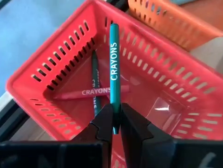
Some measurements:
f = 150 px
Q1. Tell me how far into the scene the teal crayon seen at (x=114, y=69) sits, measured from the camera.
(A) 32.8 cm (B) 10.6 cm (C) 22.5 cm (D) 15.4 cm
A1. B

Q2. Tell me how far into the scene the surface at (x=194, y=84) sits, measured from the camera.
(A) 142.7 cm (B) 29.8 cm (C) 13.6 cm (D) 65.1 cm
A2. C

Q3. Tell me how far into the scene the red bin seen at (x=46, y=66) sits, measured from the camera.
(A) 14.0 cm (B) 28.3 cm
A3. A

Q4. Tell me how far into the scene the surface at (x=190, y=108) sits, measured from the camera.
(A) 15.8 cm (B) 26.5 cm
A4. A

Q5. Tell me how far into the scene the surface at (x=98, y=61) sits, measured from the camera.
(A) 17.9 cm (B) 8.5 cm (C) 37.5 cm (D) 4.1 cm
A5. A

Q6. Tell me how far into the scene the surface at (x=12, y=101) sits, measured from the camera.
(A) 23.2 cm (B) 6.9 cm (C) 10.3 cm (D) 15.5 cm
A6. D

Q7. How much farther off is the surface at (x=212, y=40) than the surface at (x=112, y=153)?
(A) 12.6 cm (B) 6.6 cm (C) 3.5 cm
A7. C

